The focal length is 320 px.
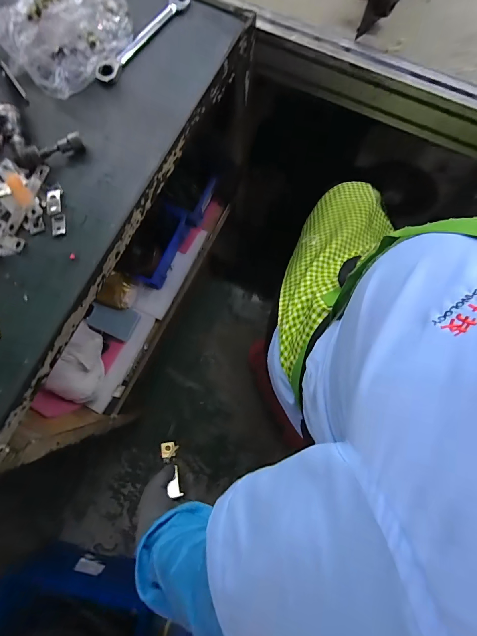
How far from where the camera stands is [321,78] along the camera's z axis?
0.549 metres

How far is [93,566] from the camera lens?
0.973 meters

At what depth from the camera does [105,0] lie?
1.534ft

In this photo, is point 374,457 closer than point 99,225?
Yes

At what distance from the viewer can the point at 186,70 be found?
19.82 inches

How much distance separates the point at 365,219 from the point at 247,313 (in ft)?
2.114

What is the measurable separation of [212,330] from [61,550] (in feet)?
2.823

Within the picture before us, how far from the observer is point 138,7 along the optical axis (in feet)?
1.817

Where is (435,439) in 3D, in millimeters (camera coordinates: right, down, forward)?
(71, 44, 117)

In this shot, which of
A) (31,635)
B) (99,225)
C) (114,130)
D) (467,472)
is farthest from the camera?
(31,635)

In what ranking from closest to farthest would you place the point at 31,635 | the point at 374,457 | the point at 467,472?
the point at 467,472
the point at 374,457
the point at 31,635

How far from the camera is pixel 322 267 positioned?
51.3 cm

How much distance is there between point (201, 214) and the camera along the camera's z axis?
0.871m

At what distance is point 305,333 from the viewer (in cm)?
40.9

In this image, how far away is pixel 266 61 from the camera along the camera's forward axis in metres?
0.567

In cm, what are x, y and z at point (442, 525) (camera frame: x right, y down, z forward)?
(6.1, 6.2, 9.7)

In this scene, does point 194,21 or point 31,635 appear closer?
point 194,21

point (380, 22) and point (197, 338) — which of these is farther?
point (197, 338)

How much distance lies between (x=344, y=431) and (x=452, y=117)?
1.917 feet

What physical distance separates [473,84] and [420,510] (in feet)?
2.107

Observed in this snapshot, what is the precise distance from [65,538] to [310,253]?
1196 millimetres

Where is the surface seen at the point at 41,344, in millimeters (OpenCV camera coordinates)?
(-260, 35, 409)

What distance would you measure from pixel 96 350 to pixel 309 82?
70.6 centimetres
